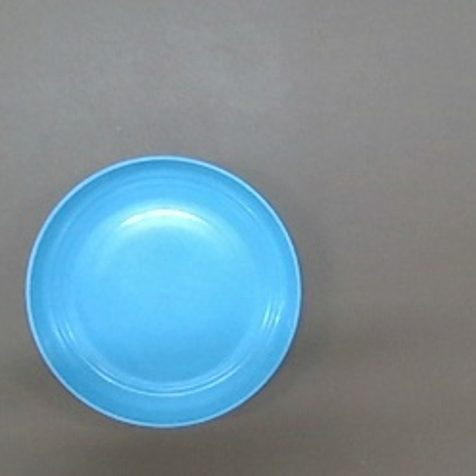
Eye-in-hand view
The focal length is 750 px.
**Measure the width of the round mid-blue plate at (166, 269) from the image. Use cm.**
My estimate is 19.6 cm.

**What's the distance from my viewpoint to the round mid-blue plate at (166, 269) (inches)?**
Somewhere near 21.8 in.

